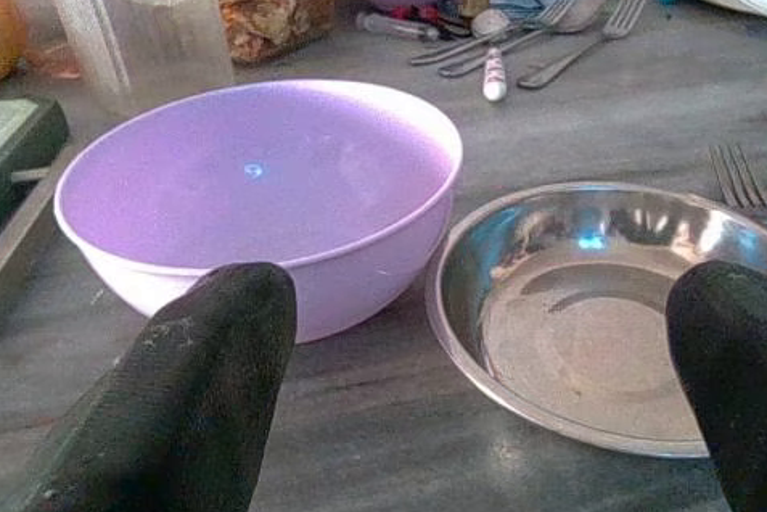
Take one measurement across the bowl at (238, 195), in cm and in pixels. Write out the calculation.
True size ~ 13.4 cm
Endpoints: (70, 166), (442, 231)
Apparent size = sqrt((442 - 70)**2 + (231 - 166)**2) = 378 px
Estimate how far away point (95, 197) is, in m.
0.227
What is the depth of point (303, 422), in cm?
21.0
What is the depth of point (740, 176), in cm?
32.9
